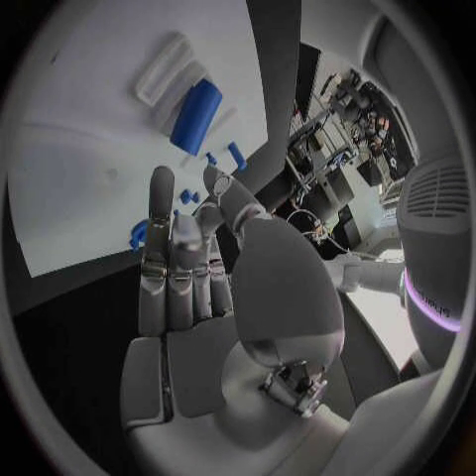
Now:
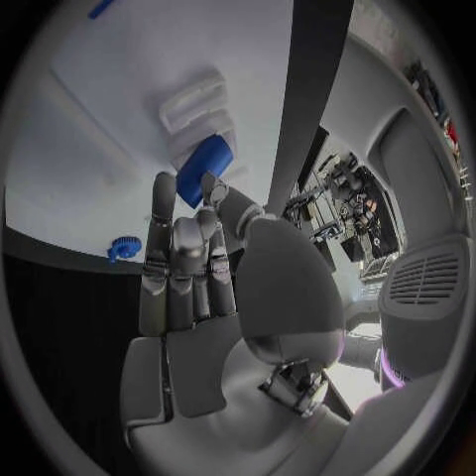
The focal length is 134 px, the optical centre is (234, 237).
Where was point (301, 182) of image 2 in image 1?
[304, 110]
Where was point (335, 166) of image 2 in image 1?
[337, 86]
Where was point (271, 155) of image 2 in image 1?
[257, 86]
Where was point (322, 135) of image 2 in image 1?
[314, 54]
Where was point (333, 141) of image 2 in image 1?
[329, 59]
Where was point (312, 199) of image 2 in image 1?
[319, 126]
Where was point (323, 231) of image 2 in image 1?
[336, 157]
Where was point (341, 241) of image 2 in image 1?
[356, 166]
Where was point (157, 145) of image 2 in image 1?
[143, 122]
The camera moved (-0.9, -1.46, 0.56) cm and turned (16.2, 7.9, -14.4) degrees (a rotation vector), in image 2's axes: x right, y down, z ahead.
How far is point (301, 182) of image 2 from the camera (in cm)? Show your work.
Same point in image 1: (304, 110)
Lens distortion: too large to triangulate
Depth by eye: about 93.4 cm
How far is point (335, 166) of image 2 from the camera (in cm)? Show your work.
Same point in image 1: (337, 86)
Lens distortion: too large to triangulate
Depth by eye: about 177.6 cm
